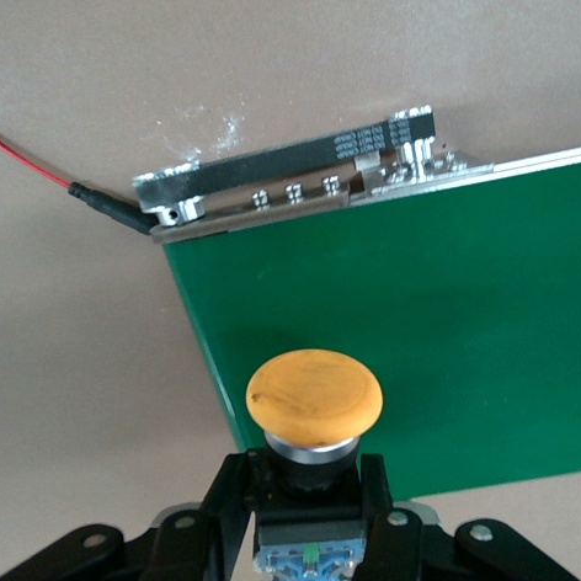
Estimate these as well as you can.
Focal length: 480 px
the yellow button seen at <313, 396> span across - 39 mm.
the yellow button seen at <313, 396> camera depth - 135 mm.
